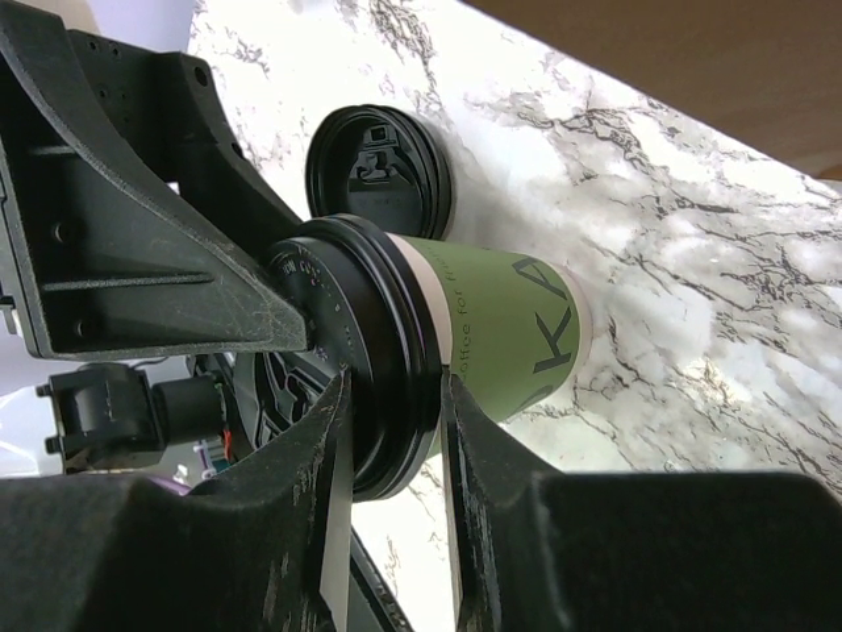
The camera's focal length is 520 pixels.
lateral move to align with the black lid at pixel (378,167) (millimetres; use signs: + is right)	-18
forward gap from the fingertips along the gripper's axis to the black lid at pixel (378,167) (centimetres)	16.2
